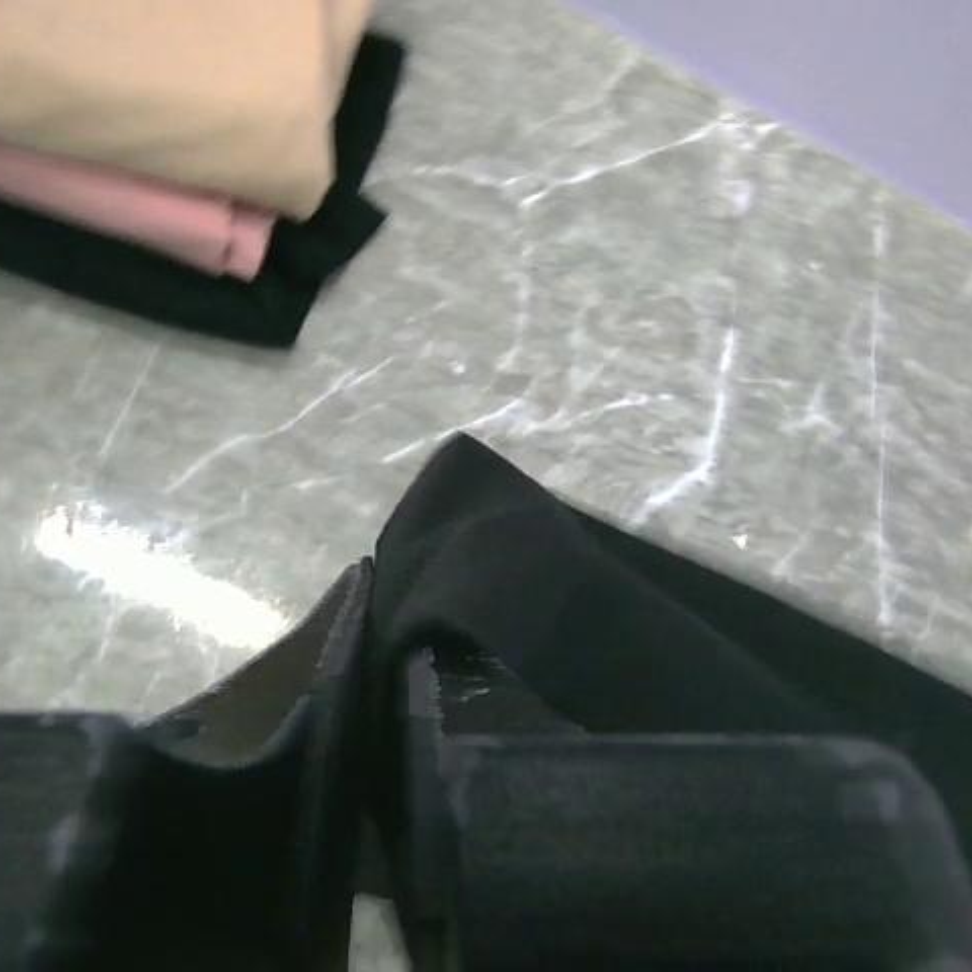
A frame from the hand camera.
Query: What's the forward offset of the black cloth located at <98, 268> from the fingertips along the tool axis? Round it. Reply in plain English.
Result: Looking down the gripper's axis, the fingertips are behind the black cloth located at <98, 268> by 22 centimetres.
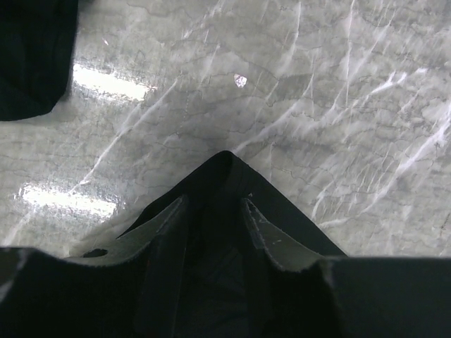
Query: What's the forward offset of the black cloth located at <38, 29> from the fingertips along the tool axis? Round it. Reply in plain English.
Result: Looking down the gripper's axis, the fingertips are behind the black cloth located at <38, 29> by 3 centimetres.
